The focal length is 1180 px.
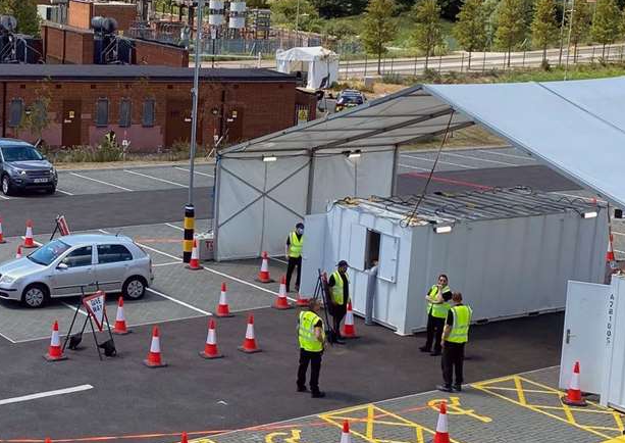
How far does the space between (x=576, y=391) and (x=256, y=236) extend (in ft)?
35.3

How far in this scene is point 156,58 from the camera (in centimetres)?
6008

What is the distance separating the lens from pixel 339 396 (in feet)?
64.3

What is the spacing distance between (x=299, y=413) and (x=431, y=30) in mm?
65398

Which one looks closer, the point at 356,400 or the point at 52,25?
the point at 356,400

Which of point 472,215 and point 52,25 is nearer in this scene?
point 472,215

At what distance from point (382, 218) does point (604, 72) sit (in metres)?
61.0

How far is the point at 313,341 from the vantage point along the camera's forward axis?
18.9 metres

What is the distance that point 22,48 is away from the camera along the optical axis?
60.5 meters

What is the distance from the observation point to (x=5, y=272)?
23620mm

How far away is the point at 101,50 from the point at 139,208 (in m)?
25.7

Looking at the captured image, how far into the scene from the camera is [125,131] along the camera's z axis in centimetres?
4818

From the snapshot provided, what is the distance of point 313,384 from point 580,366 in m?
4.40

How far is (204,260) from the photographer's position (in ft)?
94.5

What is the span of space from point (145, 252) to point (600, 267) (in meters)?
9.90

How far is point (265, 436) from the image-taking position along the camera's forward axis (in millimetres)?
17522

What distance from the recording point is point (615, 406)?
776 inches

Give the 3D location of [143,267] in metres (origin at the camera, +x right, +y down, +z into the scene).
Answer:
(-3.58, 0.98, 24.88)

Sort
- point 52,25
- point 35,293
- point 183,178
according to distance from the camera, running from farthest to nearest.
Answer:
point 52,25 → point 183,178 → point 35,293

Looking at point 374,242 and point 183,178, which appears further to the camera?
point 183,178

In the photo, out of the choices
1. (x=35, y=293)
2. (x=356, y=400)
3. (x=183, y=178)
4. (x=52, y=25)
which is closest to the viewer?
(x=356, y=400)

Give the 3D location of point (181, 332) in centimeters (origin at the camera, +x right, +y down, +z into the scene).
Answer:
(-251, 213, 2268)

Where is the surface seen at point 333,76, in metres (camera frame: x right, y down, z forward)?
(0.99, -7.20, 59.53)
